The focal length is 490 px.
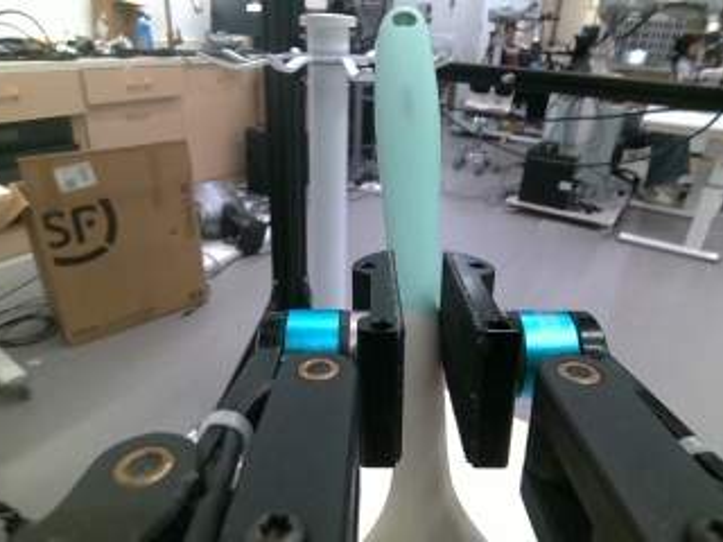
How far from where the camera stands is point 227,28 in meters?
3.380

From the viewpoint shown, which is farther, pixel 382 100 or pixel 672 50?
pixel 672 50

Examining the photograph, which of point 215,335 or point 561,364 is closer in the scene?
point 561,364

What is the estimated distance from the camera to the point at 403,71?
0.379 ft

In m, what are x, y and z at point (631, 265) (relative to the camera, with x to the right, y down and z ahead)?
(1.439, -0.029, 2.576)

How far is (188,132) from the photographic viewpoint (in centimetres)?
292.1

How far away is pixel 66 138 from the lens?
2366 mm

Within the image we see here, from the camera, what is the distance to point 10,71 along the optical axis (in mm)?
2103

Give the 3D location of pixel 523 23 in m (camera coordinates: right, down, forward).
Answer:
(1.602, -2.452, 4.807)

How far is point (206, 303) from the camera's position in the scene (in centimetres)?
205.9

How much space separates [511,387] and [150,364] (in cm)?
179.3

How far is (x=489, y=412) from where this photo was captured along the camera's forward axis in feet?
0.263

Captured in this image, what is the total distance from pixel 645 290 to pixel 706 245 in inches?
37.20

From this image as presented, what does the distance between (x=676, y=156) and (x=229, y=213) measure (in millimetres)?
3336

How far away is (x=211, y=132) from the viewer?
10.060ft

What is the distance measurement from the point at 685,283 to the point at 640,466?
283.8 centimetres

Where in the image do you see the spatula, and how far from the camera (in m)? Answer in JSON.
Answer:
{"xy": [410, 170], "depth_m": 0.106}

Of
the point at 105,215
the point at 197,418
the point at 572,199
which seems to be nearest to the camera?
the point at 197,418
